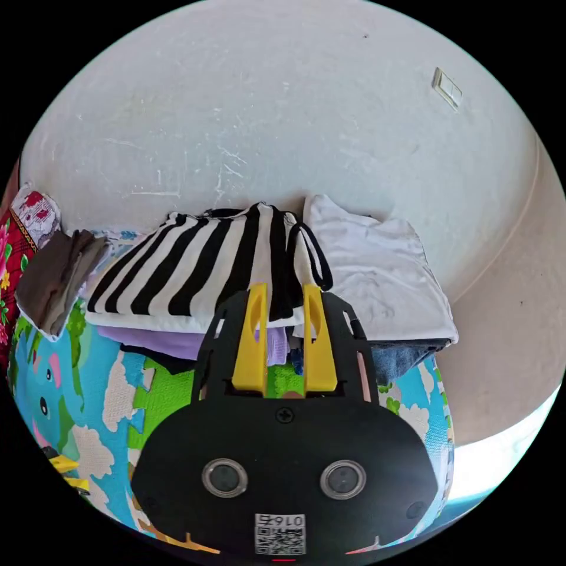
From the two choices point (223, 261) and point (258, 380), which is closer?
point (258, 380)

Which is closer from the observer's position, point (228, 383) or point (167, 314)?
point (228, 383)

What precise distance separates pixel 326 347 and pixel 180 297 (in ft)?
0.86

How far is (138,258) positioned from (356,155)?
607 millimetres

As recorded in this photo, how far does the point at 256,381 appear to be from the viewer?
6.0 centimetres

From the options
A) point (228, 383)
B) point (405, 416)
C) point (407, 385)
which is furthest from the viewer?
point (407, 385)

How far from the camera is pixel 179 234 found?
37.2 centimetres

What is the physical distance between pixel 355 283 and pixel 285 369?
0.750 feet

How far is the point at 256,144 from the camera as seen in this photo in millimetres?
312

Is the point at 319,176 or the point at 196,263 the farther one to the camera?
the point at 319,176

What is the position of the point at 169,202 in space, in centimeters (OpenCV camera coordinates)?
(-35.4, -26.4, 39.9)

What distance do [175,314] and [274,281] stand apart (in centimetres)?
17.0

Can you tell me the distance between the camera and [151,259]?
0.30 m

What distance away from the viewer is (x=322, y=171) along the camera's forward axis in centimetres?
36.6

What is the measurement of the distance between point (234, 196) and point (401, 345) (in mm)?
527

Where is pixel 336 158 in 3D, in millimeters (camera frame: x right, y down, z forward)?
(134, -333, 338)

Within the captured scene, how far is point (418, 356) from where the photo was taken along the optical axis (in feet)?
0.89

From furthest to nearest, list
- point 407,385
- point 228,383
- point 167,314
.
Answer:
point 407,385 > point 167,314 > point 228,383

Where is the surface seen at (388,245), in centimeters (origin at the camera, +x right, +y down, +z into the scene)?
(25.9, -10.8, 36.2)

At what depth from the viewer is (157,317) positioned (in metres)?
0.23

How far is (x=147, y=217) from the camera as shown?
0.42 metres

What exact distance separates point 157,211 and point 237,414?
0.61 meters

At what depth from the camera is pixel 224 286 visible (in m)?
0.27
